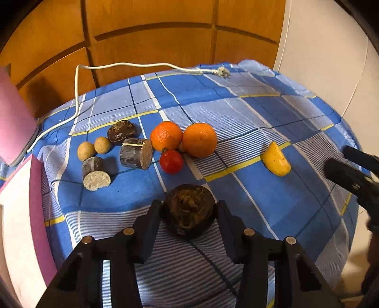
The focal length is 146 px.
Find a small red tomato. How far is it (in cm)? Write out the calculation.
Pixel: (170, 160)
Opposite edges: (162, 152), (180, 170)
Apparent span = √((180 − 162)² + (170 − 152)²) = 25 px
True span ≈ 2.7 cm
Depth = focal length × true span ÷ apparent span = 146 × 2.7 ÷ 25 = 15.8 cm
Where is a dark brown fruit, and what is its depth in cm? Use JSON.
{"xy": [189, 210], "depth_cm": 10.7}
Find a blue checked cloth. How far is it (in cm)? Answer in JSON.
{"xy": [237, 114], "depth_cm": 24.4}
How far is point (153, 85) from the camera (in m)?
0.305
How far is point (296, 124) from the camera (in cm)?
24.6
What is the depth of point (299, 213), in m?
0.129
